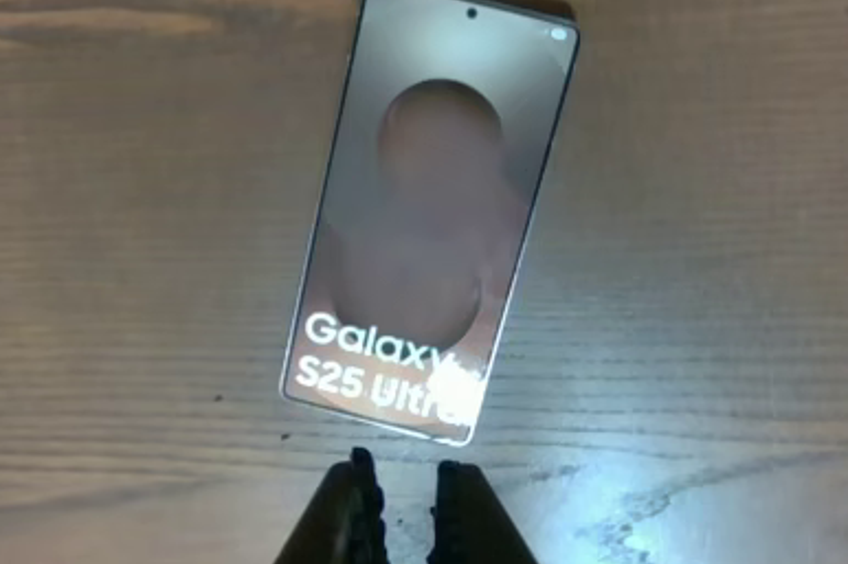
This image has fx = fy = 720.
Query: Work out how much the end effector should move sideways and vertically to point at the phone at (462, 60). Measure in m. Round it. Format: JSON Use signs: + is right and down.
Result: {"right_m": 0.01, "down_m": -0.02}
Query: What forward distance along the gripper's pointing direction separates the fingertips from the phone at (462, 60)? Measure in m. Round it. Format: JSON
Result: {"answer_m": 0.18}
